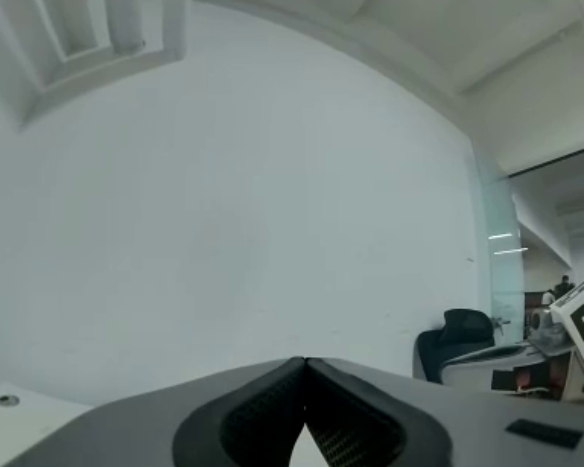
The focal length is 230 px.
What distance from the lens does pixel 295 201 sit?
851 millimetres

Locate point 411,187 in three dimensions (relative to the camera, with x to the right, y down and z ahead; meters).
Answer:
(0.635, -0.250, 1.130)

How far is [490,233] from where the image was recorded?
1371 mm

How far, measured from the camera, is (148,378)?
55.0 cm

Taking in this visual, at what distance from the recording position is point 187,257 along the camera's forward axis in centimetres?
67.3

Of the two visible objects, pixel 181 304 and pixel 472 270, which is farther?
pixel 472 270

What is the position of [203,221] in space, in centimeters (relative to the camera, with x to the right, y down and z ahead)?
(-28.5, -4.0, 71.2)

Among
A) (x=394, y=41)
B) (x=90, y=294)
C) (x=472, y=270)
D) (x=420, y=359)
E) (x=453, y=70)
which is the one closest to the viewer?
(x=90, y=294)

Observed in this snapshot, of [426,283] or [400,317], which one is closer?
[400,317]

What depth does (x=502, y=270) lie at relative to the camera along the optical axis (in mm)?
1353

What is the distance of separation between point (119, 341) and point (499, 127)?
3.199m

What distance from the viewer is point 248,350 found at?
2.234 ft

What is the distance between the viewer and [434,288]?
3.483ft

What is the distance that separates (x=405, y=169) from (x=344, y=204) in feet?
1.637

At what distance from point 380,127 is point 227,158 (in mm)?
851

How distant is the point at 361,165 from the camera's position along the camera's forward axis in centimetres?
101.6

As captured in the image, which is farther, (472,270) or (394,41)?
(394,41)

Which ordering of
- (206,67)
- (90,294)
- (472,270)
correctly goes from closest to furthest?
(90,294)
(206,67)
(472,270)

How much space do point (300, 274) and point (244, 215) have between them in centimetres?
28.4

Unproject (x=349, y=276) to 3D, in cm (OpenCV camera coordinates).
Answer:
(22.5, 16.8, 87.5)

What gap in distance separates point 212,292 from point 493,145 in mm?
2785

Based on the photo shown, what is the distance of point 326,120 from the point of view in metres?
0.992

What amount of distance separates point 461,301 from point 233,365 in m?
1.303
